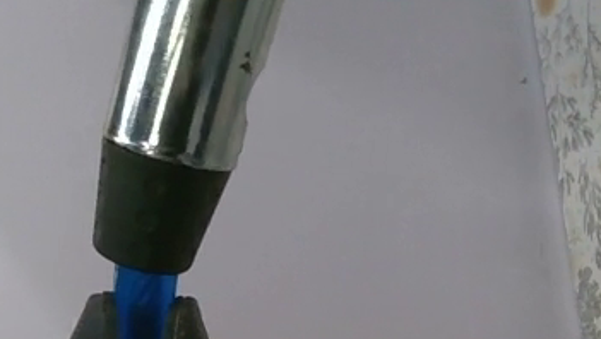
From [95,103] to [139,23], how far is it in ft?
2.07

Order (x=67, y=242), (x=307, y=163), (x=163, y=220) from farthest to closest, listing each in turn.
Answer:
(x=307, y=163)
(x=67, y=242)
(x=163, y=220)

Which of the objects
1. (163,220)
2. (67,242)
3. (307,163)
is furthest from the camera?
(307,163)

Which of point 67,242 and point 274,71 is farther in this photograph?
point 274,71

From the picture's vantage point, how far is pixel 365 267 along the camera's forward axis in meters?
0.72

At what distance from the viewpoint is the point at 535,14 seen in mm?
795

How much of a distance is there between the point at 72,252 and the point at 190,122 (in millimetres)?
596

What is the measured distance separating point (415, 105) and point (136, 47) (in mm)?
667

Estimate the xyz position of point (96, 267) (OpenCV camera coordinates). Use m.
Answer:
(-0.194, 0.094, 0.679)

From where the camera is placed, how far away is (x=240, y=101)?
0.431 feet

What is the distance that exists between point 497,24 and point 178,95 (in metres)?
0.74

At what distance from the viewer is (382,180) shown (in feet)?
2.45

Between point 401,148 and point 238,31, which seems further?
point 401,148

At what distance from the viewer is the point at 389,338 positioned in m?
0.70

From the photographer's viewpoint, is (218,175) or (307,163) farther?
(307,163)

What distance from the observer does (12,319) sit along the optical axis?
652mm

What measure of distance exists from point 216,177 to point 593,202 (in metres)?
0.62

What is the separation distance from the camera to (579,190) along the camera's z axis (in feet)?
2.33

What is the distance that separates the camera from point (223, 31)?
12.7 cm

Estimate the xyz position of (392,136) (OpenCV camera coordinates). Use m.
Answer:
(0.087, -0.032, 0.764)

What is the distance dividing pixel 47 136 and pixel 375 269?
34.7 cm

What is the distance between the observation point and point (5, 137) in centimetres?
70.5

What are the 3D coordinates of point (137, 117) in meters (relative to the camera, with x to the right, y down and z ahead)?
(-0.028, -0.009, 0.125)
